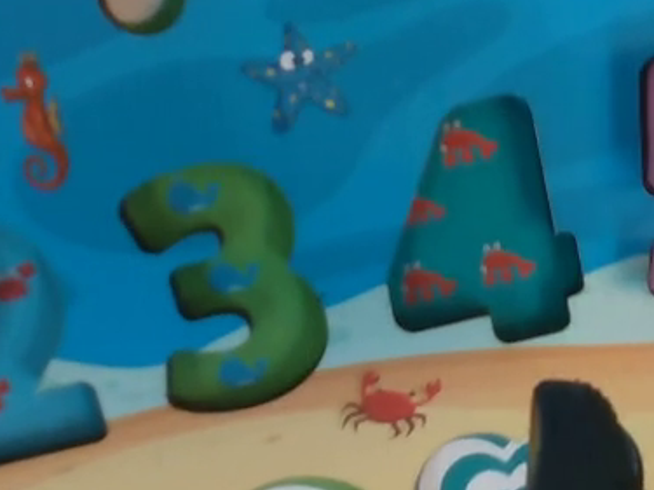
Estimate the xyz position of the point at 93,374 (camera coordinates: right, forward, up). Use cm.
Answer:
(-3.7, 17.3, -2.1)

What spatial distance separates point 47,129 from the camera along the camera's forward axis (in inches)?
6.41

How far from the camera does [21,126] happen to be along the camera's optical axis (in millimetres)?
163

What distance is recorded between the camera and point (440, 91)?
0.159 m

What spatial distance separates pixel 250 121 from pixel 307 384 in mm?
43

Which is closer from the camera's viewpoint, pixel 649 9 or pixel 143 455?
pixel 649 9

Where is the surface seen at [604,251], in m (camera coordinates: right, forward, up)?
(0.044, 0.164, -0.001)

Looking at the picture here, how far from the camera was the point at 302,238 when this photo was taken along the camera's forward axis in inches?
6.53

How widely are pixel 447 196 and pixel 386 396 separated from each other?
0.112 feet

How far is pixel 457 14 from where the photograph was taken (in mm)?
156

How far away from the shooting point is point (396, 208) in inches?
6.46

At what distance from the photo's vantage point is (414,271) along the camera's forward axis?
0.167 meters

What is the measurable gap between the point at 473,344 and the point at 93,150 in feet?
0.217

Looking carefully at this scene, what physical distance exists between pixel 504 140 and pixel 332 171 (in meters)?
0.027

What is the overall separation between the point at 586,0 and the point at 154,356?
3.41 inches

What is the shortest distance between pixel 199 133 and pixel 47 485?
6.4 cm

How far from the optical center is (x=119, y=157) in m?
0.163

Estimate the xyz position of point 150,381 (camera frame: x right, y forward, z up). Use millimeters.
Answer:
(-28, 173, -22)

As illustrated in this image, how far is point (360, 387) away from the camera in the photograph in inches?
6.75
